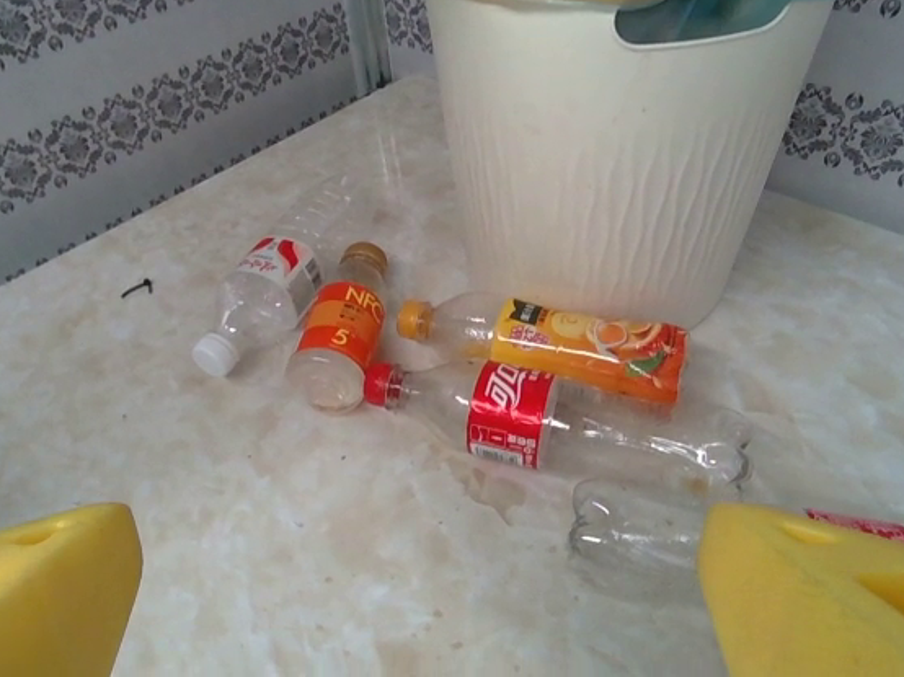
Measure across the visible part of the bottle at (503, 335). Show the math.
Physical span: about 19.9 cm
Edges: (398, 318), (681, 366)
Apparent span = sqrt((681 - 398)^2 + (366 - 318)^2) = 287 px
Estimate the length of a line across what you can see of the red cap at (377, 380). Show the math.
Physical span: about 3.0 cm
Edges: (370, 404), (384, 362)
Apparent span = sqrt((384 - 370)^2 + (404 - 362)^2) = 44 px
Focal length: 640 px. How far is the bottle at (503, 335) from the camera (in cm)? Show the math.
Depth = focal length * physical span / apparent span = 640 * 19.9 / 287 = 44.4 cm
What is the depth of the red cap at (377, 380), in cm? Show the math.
Depth = focal length * physical span / apparent span = 640 * 3.0 / 44 = 43.6 cm
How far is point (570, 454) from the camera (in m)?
0.41
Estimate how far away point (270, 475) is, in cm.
44.2
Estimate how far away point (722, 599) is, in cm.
8.8
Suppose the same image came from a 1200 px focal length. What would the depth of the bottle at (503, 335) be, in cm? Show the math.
Depth = focal length * physical span / apparent span = 1200 * 19.9 / 287 = 83.2 cm
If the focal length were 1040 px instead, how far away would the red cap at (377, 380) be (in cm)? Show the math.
Depth = focal length * physical span / apparent span = 1040 * 3.0 / 44 = 70.9 cm
